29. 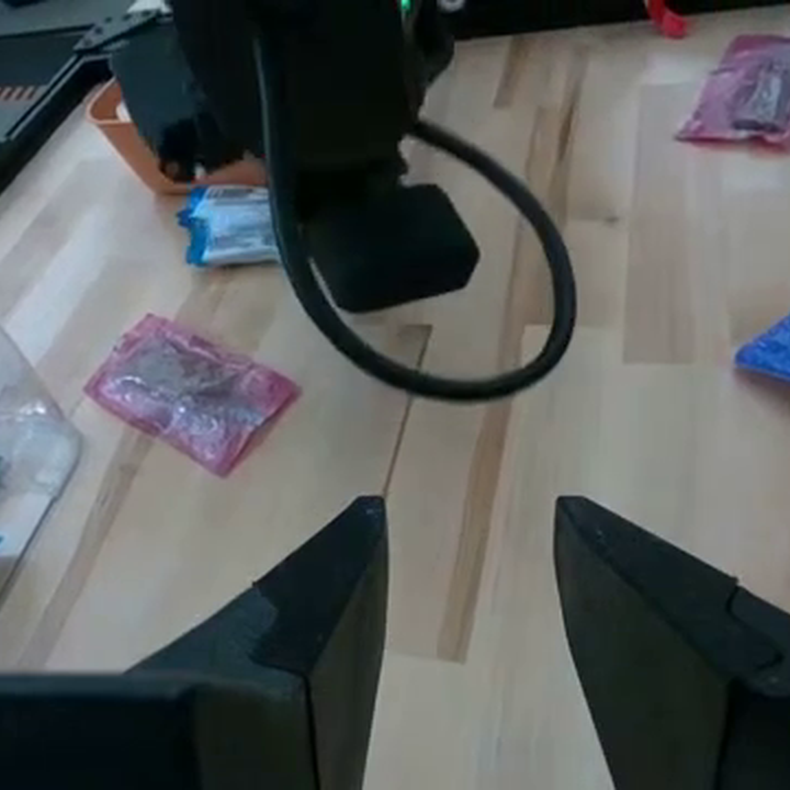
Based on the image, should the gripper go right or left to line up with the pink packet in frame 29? left
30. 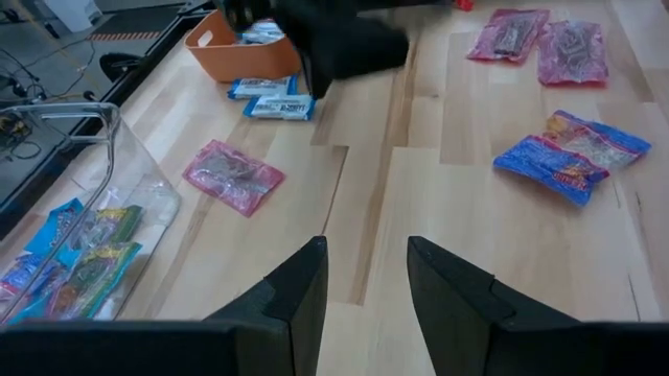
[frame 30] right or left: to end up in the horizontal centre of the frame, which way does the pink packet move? right
